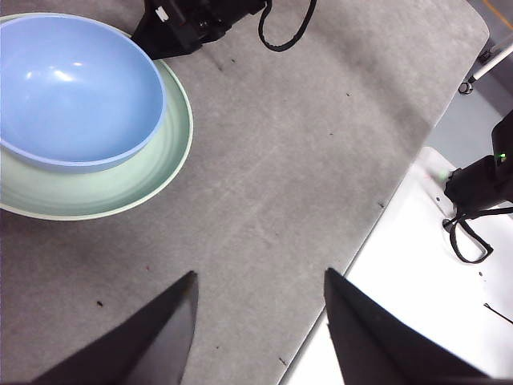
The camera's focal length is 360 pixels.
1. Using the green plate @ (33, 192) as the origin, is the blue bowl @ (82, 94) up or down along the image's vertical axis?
up
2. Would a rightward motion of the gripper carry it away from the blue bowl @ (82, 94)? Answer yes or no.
yes
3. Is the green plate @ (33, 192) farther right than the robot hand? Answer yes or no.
no
